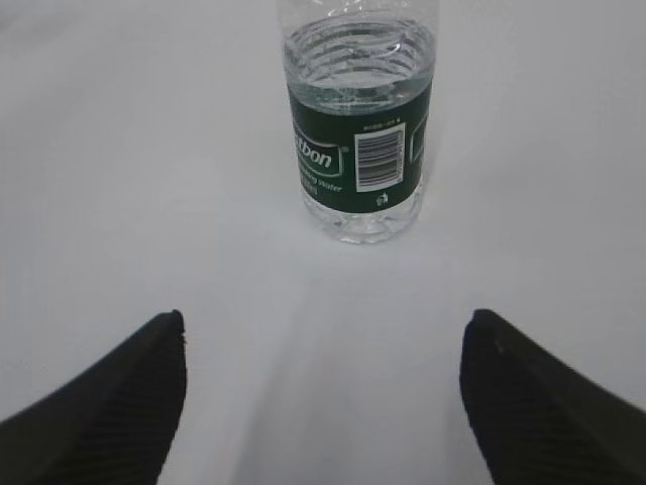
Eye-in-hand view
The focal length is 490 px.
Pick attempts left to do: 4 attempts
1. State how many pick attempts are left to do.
There are 4 pick attempts left to do.
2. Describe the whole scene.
A clear plastic water bottle with a dark green label stands on a plain white surface, with its top cut off by the edge of the photo. Two dark gripper fingers reach in from the lower left and lower right corners.
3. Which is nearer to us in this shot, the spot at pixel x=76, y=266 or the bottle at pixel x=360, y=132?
bottle at pixel x=360, y=132
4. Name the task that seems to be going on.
Probably reaching for a water bottle
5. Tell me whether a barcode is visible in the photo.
Yes, a barcode is visible.
